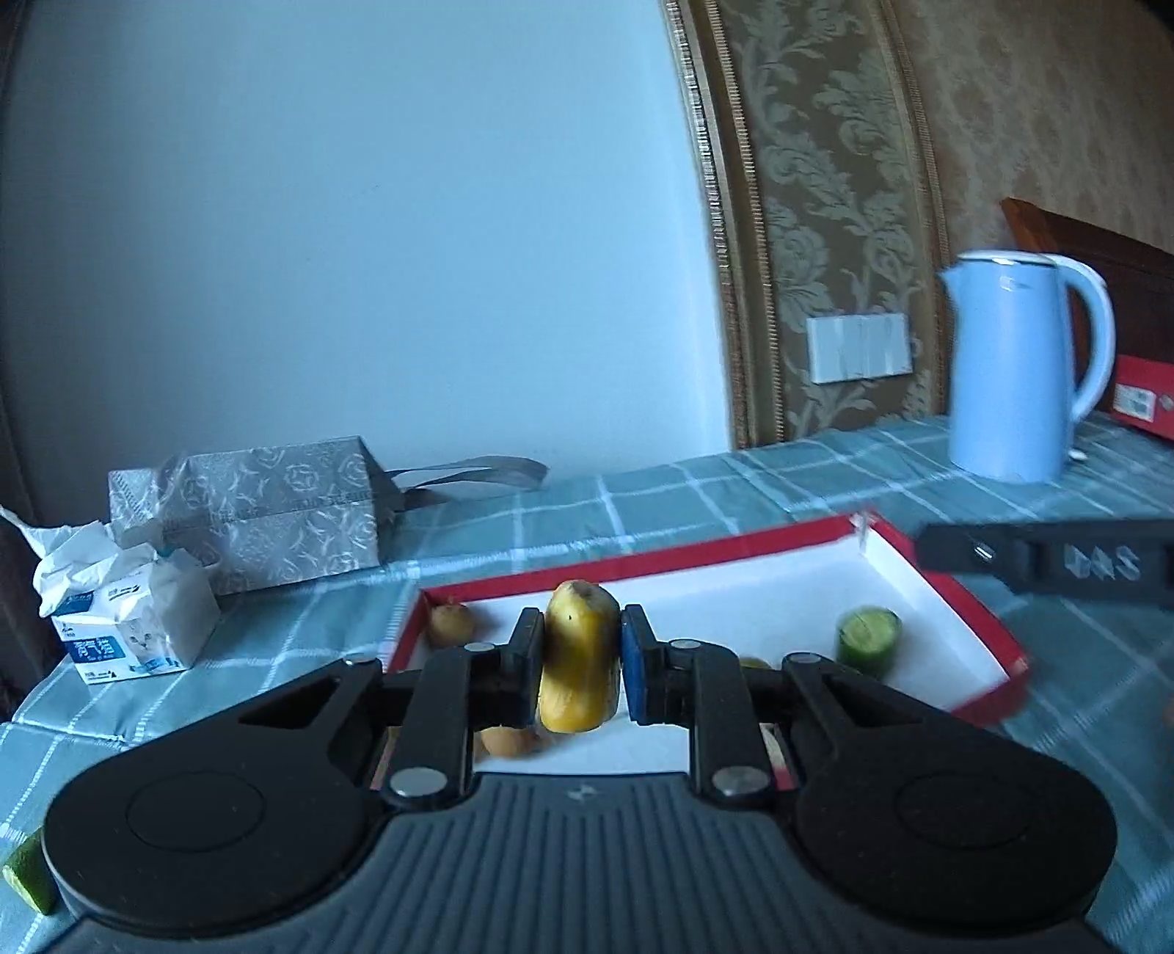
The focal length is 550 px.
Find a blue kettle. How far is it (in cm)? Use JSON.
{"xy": [1028, 366], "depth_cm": 40.0}
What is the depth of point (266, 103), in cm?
55.5
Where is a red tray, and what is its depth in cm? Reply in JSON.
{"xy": [976, 624], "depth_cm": 22.9}
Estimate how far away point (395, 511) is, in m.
0.57
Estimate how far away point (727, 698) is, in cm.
8.2
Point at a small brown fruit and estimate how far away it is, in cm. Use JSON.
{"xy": [452, 623], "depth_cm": 33.1}
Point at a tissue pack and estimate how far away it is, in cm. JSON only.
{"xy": [125, 624], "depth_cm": 29.8}
